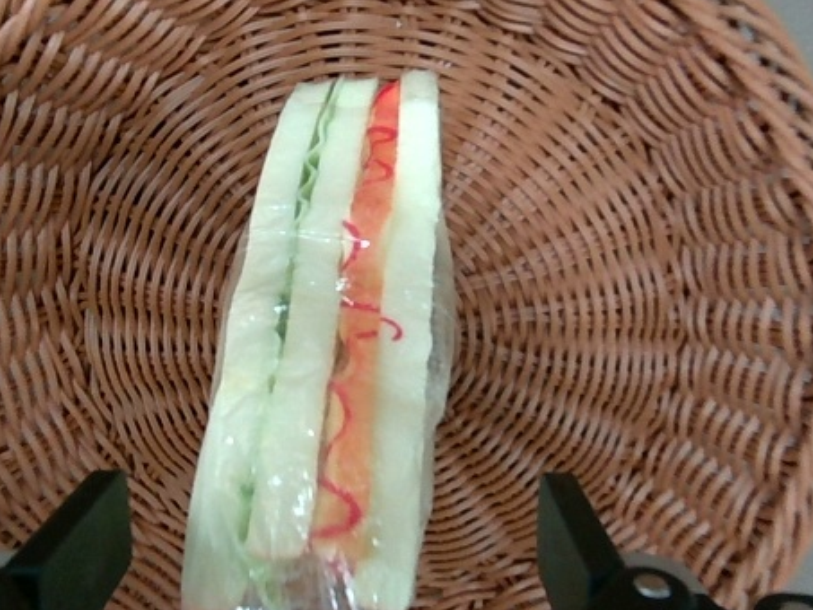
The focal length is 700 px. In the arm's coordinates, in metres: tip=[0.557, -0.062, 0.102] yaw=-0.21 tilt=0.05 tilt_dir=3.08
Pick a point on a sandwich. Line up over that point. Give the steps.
Sandwich: at (332, 359)
Going straight down, the gripper lands at: (339, 483)
Gap right in the image ~ -0.001 m
Gap up in the image ~ 0.030 m
Image right, in the arm's axes = (cos(yaw), sin(yaw)) = (cos(-0.21), sin(-0.21)) = (0.978, -0.208)
Image up, in the arm's axes = (-sin(yaw), cos(yaw)) = (0.208, 0.978)
Move = gap right * image right + gap up * image up = -0.001 * (0.978, -0.208) + 0.030 * (0.208, 0.978) = (0.005, 0.030) m
Target = tip + move = (0.557, -0.062) + (0.005, 0.030) = (0.562, -0.032) m
Length of the move = sqrt(0.005**2 + 0.030**2) = 0.030 m
Lined up before the move (within 0.02 m)? 0.030 >= 0.02, so no
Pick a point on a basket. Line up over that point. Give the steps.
Basket: at (654, 234)
Going straight down, the gripper lands at: (339, 483)
Gap right in the image ~ 0.098 m
Gap up in the image ~ 0.048 m
Image right, in the arm's axes = (cos(yaw), sin(yaw)) = (cos(-0.21), sin(-0.21)) = (0.978, -0.208)
Image up, in the arm's axes = (-sin(yaw), cos(yaw)) = (0.208, 0.978)
Move = gap right * image right + gap up * image up = 0.098 * (0.978, -0.208) + 0.048 * (0.208, 0.978) = (0.106, 0.027) m
Target = tip + move = (0.557, -0.062) + (0.106, 0.027) = (0.663, -0.035) m
Length of the move = sqrt(0.106**2 + 0.027**2) = 0.109 m
Lined up before the move (within 0.02 m)? 0.109 >= 0.02, so no
